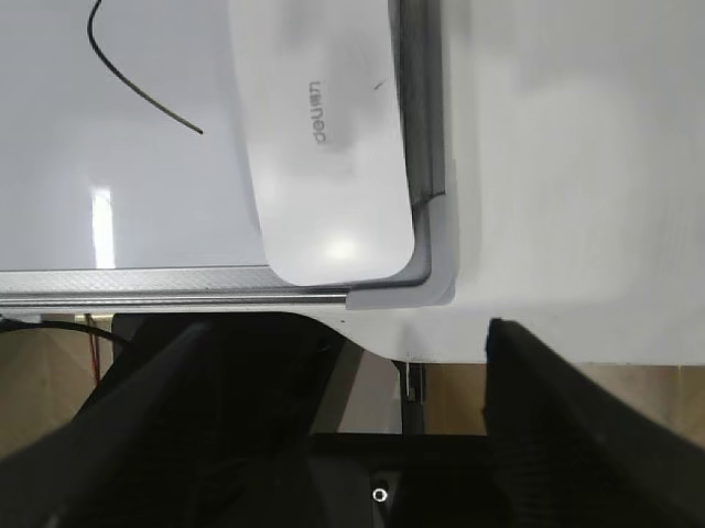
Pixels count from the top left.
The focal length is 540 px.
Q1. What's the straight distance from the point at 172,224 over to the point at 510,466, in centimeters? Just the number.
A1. 18.9

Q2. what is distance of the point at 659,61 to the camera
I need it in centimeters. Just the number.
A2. 21.7

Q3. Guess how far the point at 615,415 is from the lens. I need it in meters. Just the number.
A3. 0.080

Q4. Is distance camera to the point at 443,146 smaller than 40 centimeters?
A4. Yep.

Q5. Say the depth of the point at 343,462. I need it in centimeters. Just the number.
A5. 27.2

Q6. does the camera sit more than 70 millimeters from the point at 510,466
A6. Yep.

